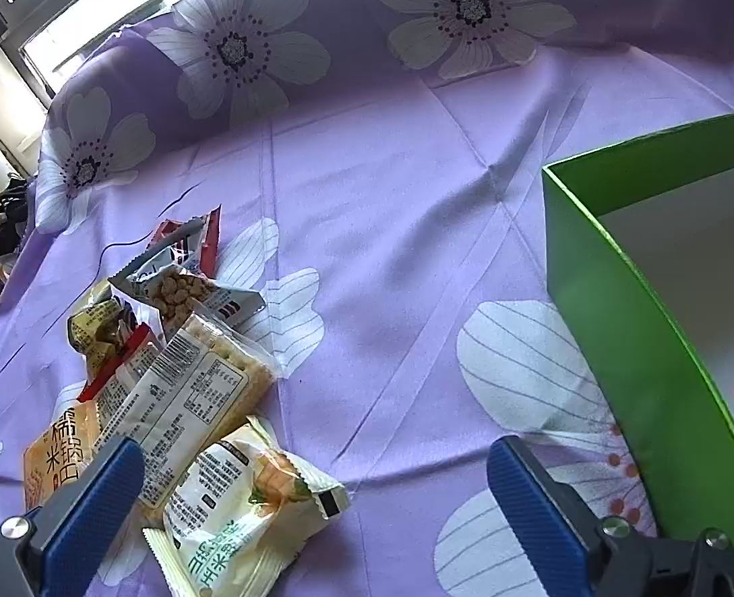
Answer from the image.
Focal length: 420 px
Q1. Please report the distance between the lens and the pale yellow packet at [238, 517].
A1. 0.141 meters

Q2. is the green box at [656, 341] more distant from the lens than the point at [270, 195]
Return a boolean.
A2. False

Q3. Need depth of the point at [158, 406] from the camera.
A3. 0.182 meters

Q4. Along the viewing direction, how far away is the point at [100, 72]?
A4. 0.439 meters

